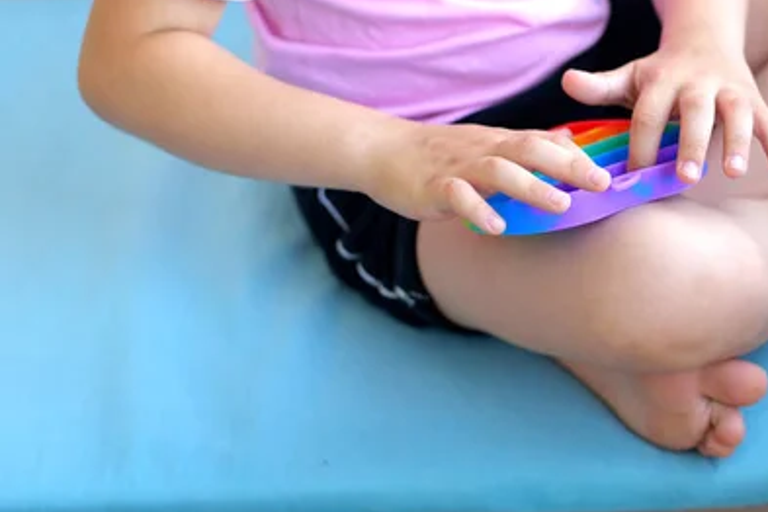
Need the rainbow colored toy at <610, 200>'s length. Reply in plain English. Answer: Roughly 0.113 m.
